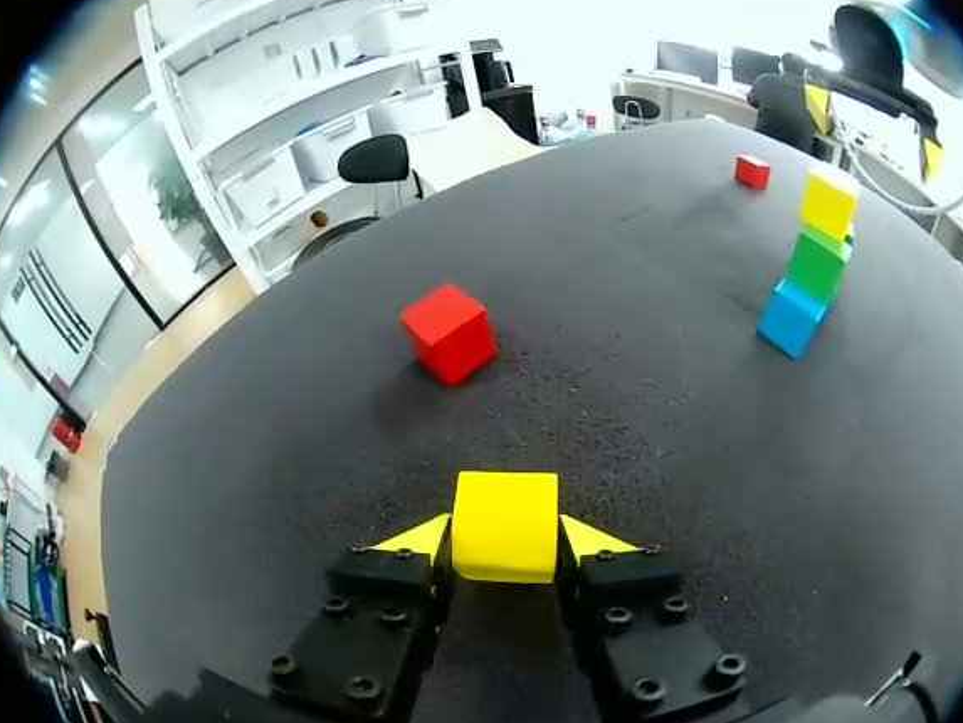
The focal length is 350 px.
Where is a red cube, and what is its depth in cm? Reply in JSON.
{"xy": [447, 327], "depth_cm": 15.0}
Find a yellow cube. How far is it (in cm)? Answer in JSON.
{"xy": [505, 528], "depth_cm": 9.7}
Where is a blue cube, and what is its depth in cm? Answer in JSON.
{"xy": [792, 315], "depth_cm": 13.4}
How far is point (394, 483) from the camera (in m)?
0.142
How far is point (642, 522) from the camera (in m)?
0.117
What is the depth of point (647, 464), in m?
0.130
